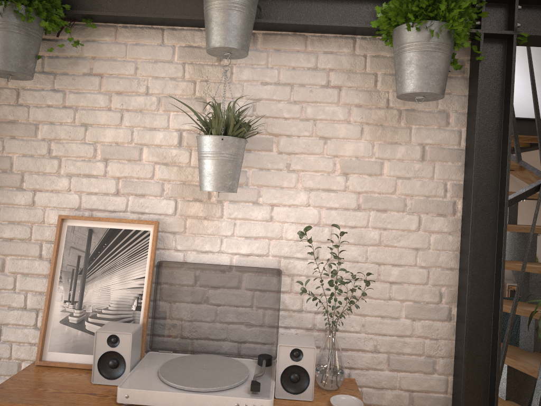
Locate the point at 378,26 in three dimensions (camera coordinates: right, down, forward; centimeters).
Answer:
(40, -58, 172)

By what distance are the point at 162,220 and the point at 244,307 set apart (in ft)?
1.61

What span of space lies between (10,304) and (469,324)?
1878 millimetres

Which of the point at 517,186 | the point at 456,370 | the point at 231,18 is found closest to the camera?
the point at 231,18

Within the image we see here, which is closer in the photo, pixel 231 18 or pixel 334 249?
pixel 231 18

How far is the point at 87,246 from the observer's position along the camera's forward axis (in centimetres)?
190

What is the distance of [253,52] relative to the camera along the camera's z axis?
6.38 feet

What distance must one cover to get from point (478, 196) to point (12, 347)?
2.01 m

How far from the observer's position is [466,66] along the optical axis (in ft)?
6.27

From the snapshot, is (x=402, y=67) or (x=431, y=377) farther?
(x=431, y=377)

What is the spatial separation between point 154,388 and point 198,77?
119 centimetres

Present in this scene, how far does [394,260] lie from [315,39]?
962mm

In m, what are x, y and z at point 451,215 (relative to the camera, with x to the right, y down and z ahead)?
(0.73, 0.13, 1.90)

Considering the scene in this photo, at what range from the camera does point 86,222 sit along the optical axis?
191 centimetres

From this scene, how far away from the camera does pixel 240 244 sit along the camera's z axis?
1927 mm

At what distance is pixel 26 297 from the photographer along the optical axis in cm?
196

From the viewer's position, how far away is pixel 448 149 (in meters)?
1.90

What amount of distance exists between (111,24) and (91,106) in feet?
1.17

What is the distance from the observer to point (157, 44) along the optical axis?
1.96 meters

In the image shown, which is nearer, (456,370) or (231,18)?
(231,18)

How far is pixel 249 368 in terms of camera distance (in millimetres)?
1759

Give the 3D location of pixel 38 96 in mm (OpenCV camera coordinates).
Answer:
(-979, -365, 1974)

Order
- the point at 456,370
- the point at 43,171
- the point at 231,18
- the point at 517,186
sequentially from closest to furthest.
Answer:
the point at 231,18, the point at 456,370, the point at 43,171, the point at 517,186
